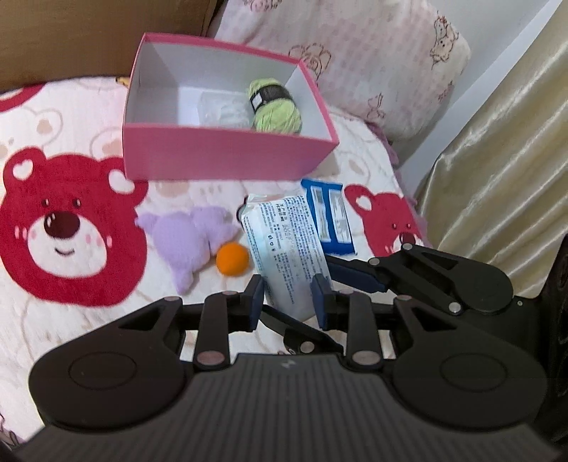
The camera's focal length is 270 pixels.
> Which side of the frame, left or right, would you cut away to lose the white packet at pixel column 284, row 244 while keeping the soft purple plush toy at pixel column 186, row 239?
Right.
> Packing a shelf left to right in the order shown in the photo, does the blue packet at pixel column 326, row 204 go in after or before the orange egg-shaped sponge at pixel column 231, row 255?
After.
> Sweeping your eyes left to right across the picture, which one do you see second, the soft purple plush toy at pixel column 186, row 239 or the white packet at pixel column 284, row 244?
The white packet.
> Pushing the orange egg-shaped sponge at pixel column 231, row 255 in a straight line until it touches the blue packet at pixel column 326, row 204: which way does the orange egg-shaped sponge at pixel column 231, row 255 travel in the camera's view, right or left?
Right.
